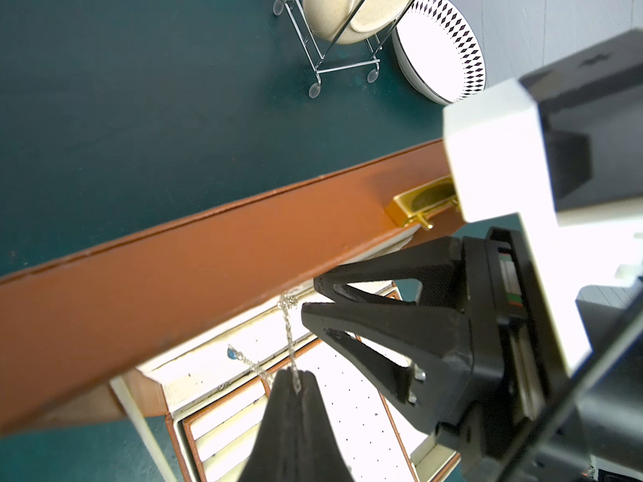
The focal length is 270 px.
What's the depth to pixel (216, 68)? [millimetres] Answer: Roughly 296 mm.
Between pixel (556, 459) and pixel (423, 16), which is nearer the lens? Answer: Pixel (556, 459).
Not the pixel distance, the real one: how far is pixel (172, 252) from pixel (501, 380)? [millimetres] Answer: Roughly 125 mm.
